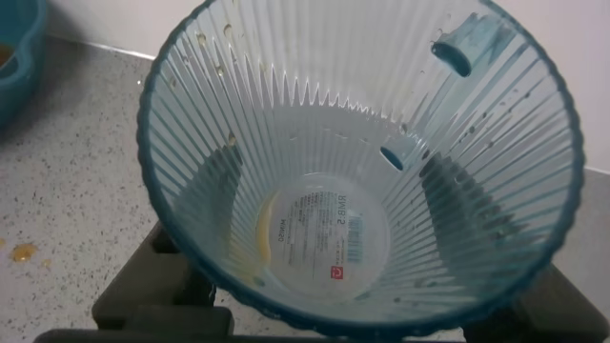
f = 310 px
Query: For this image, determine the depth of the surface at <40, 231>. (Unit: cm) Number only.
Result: 26.9
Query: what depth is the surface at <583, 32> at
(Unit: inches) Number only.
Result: 13.0
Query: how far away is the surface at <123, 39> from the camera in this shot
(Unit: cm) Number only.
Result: 36.8
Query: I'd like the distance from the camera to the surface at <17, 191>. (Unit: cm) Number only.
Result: 27.8
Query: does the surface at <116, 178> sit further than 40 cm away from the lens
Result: No
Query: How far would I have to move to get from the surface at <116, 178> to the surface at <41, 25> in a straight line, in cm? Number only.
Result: 14.7
